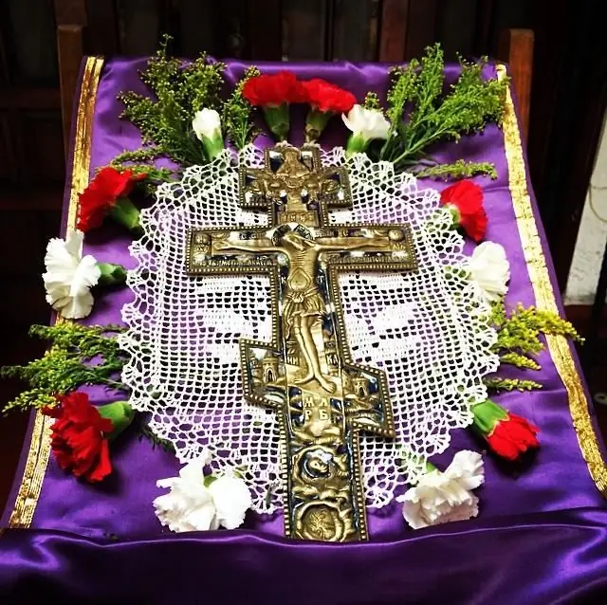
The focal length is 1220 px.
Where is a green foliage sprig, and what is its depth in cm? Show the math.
Pixel: (174, 105)
Endpoints: (160, 155), (184, 64)
Size in the image = sqrt((184 - 160)**2 + (155 - 64)**2) = 94 px
Actual size ~ 8.7 cm
Distance = focal length * actual size / size in the image = 1220 * 8.7 / 94 = 112.9 cm
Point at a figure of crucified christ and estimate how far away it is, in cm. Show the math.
Pixel: (302, 284)
Endpoints: (286, 232), (330, 392)
Size in the image = sqrt((330 - 286)**2 + (392 - 232)**2) = 166 px
Actual size ~ 13.8 cm
Distance = focal length * actual size / size in the image = 1220 * 13.8 / 166 = 101.4 cm
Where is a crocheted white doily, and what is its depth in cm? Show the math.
Pixel: (237, 305)
Endpoints: (123, 317), (493, 339)
Size in the image = sqrt((493 - 123)**2 + (339 - 317)**2) = 371 px
Actual size ~ 29.9 cm
Distance = focal length * actual size / size in the image = 1220 * 29.9 / 371 = 98.3 cm
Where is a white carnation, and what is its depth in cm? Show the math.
Pixel: (201, 500)
Endpoints: (154, 501), (250, 500)
Size in the image = sqrt((250 - 154)**2 + (501 - 500)**2) = 96 px
Actual size ~ 6.9 cm
Distance = focal length * actual size / size in the image = 1220 * 6.9 / 96 = 87.7 cm
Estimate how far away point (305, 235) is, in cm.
105.6
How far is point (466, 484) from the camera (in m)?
0.891
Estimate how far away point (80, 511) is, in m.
0.883
